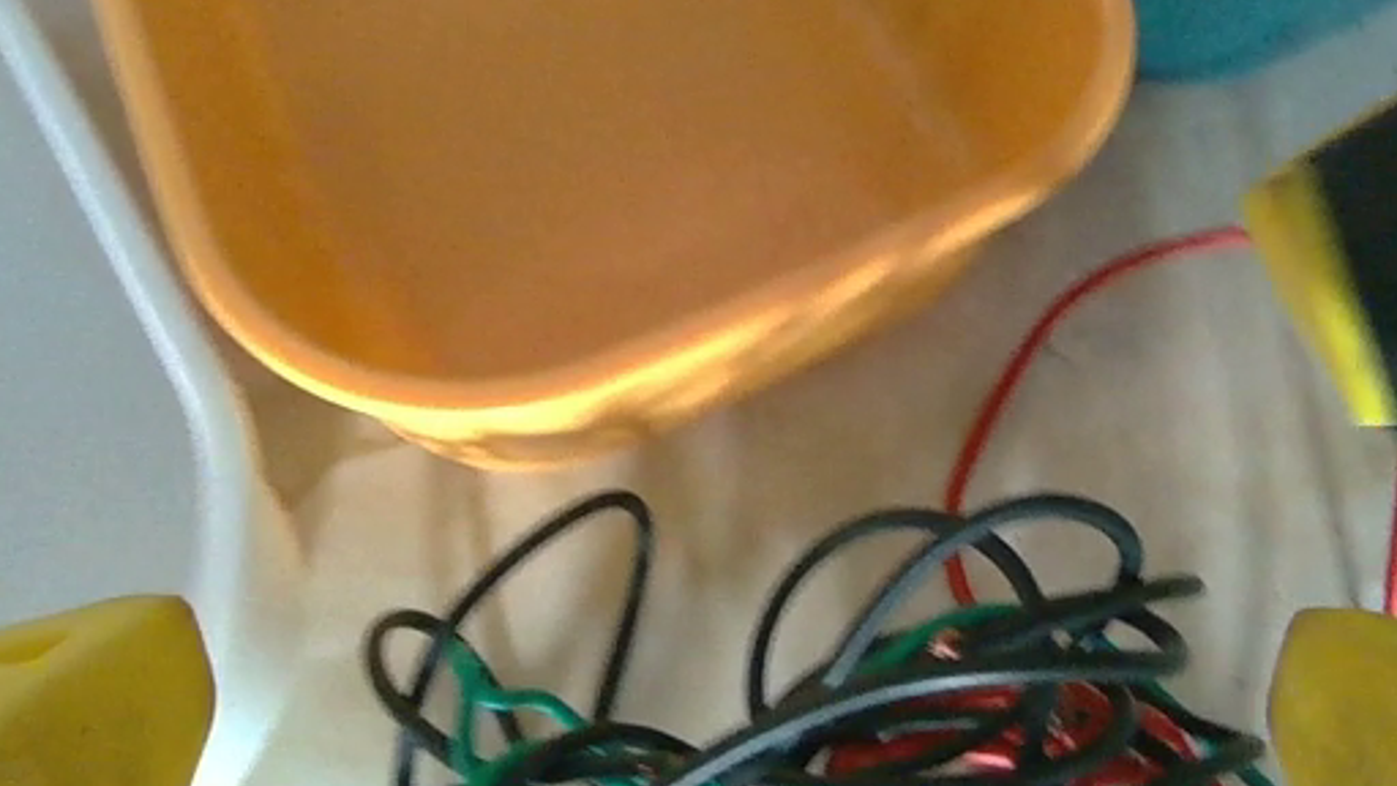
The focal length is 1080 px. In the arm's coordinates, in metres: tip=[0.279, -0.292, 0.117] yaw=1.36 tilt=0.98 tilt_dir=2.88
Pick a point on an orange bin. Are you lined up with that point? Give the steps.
Orange bin: at (598, 15)
Going straight down, the gripper lands at: (709, 725)
Gap right in the image ~ -0.026 m
Gap up in the image ~ 0.165 m
Image right, in the arm's axes = (cos(yaw), sin(yaw)) = (cos(1.36), sin(1.36)) = (0.209, 0.978)
Image up, in the arm's axes = (-sin(yaw), cos(yaw)) = (-0.978, 0.209)
Move = gap right * image right + gap up * image up = -0.026 * (0.209, 0.978) + 0.165 * (-0.978, 0.209) = (-0.167, 0.009) m
New position = tip + move = (0.279, -0.292) + (-0.167, 0.009) = (0.112, -0.283) m
Length of the move = sqrt((-0.167)**2 + 0.009**2) = 0.167 m
Lined up (within 0.02 m)? 0.167 >= 0.02, so no
